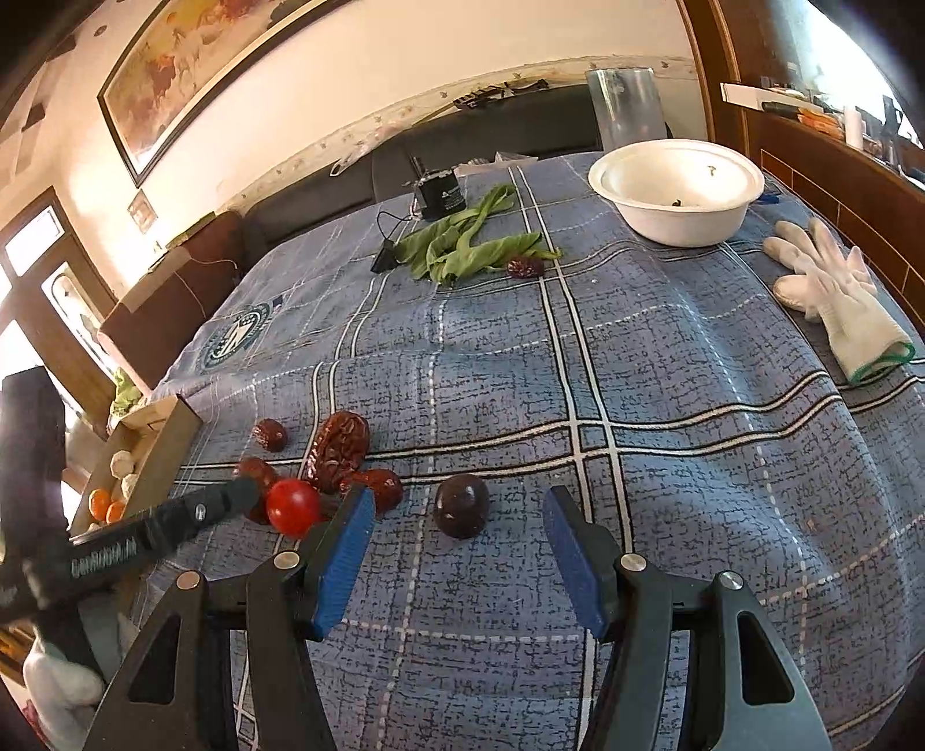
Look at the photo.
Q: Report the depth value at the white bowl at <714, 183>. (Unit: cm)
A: 20.2 cm
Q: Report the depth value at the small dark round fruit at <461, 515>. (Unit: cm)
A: 12.8 cm
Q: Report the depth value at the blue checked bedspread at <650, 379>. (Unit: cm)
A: 15.3 cm
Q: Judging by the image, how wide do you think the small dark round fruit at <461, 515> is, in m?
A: 0.020 m
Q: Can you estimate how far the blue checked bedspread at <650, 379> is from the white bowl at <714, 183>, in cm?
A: 22.3 cm
